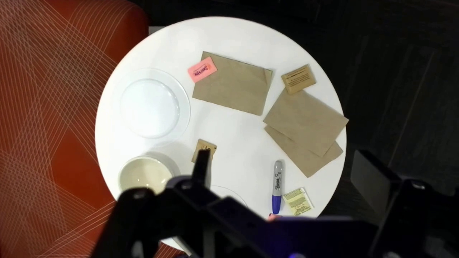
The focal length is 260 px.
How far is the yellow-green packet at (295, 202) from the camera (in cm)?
63.8
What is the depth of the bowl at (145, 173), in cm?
58.4
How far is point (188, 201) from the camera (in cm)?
10.4
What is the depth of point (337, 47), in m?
1.316
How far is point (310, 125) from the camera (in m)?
0.616
